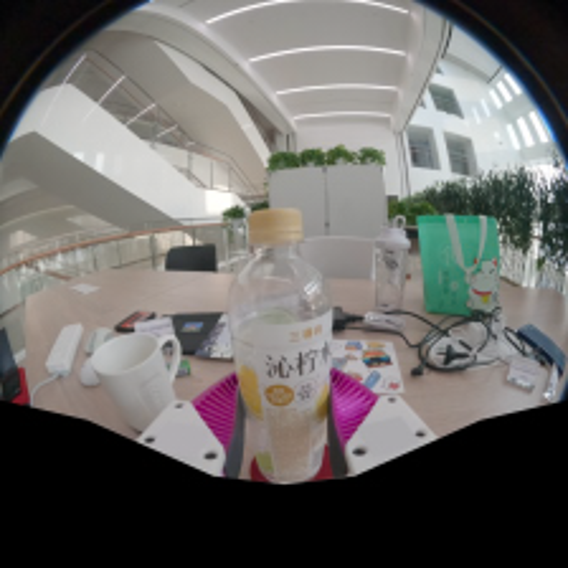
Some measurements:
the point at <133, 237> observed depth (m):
3.15
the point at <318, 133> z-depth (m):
6.32
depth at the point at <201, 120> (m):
4.16
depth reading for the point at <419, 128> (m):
4.57
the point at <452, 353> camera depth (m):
0.27
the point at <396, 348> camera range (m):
0.36
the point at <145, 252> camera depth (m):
3.55
